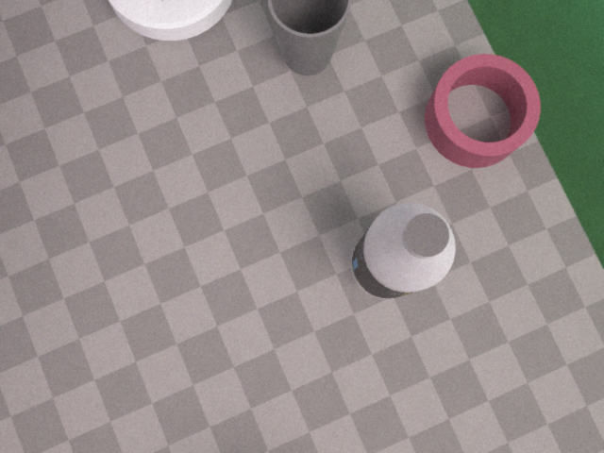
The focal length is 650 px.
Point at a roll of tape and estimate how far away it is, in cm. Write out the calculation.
Location: (493, 79)
Edge pixels: (434, 147), (527, 72)
Size in the image = √((527 - 434)² + (147 - 72)²) = 119 px
True size ≈ 11.2 cm
Depth = focal length × true size / size in the image = 650 × 11.2 / 119 = 61.2 cm
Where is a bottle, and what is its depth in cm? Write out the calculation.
Location: (403, 252)
Edge pixels: (387, 208), (415, 291)
Size in the image = √((415 - 387)² + (291 - 208)²) = 88 px
True size ≈ 6.6 cm
Depth = focal length × true size / size in the image = 650 × 6.6 / 88 = 48.8 cm
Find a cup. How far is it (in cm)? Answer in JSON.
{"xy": [309, 20], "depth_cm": 65.8}
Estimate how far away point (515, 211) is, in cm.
65.3
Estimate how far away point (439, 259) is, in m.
0.473
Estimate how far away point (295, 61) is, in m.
0.635
